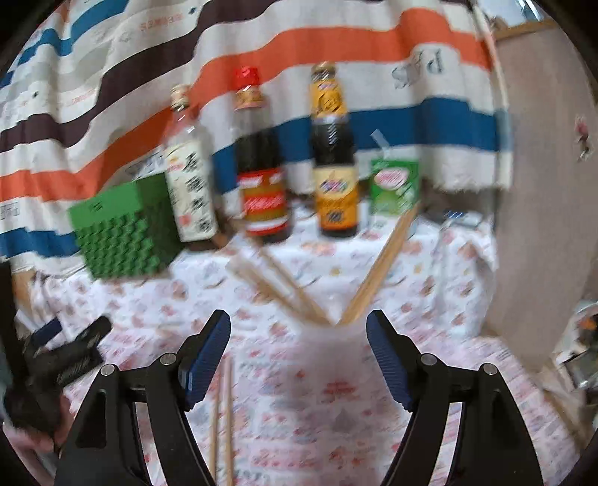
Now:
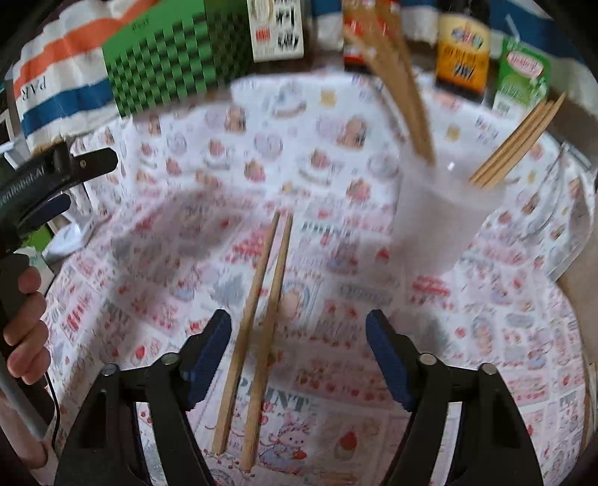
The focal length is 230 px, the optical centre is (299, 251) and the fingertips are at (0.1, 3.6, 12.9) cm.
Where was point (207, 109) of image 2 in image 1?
[157, 282]
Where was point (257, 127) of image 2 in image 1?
[194, 296]
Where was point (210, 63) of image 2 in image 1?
[152, 252]
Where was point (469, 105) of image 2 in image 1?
[343, 244]
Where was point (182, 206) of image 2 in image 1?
[151, 353]
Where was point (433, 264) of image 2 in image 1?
[337, 372]
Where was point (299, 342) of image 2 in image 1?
[250, 441]
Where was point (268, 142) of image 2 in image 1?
[204, 306]
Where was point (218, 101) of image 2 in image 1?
[164, 278]
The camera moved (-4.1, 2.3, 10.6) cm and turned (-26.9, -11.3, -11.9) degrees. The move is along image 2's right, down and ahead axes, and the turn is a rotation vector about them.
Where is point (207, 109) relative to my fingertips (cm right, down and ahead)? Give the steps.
In image 1: (157, 282)
Lens distortion: too large to triangulate
Estimated depth ~ 21.6 cm
Right of the camera ~ -10.8 cm
Down from the camera ~ -16.7 cm
Offset = (right, down, depth) - fingertips = (-10.8, -16.7, 21.6) - (0.1, 3.6, 12.9) = (-10.9, -20.3, 8.7) cm
Between the fingers? no
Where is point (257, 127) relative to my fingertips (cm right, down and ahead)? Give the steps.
In image 1: (194, 296)
Lens distortion: too large to triangulate
Estimated depth ~ 22.8 cm
Right of the camera ~ -4.7 cm
Down from the camera ~ -14.0 cm
Offset = (right, down, depth) - fingertips = (-4.7, -14.0, 22.8) - (0.1, 3.6, 12.9) = (-4.8, -17.6, 9.9) cm
Between the fingers? no
